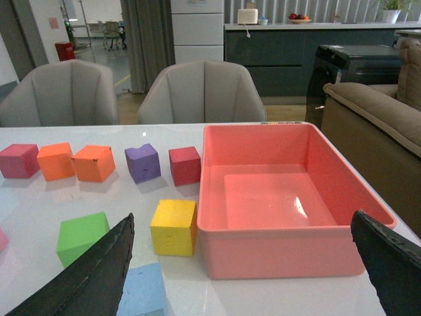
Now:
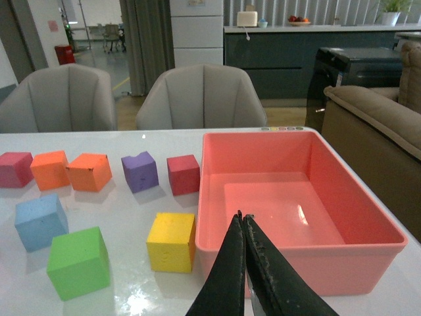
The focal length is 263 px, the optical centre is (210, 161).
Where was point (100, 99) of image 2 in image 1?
[103, 94]
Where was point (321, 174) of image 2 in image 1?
[318, 164]
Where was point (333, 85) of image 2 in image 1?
[333, 82]
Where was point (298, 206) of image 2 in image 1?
[295, 196]
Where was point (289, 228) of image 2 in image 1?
[287, 216]
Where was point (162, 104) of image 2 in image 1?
[163, 99]
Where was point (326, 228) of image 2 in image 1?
[322, 215]
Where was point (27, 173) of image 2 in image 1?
[34, 164]
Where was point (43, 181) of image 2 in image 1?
[49, 171]
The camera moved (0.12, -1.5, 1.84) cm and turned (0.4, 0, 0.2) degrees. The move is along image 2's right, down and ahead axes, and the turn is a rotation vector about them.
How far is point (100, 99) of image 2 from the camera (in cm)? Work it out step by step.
In image 1: (103, 94)
Lens distortion: small
Without the rotation = (103, 94) rotated by (-0.4, 0, -0.2) degrees = (103, 96)
Disparity in x = 103 − 100 = 3 px, too small to triangulate
Depth ≈ 97.4 cm
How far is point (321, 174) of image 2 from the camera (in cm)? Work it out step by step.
In image 1: (318, 164)
Lens distortion: small
Without the rotation = (318, 164) rotated by (-0.4, 0, -0.2) degrees = (318, 165)
Disparity in y = 165 − 174 = -9 px, too small to triangulate
Depth ≈ 52.1 cm
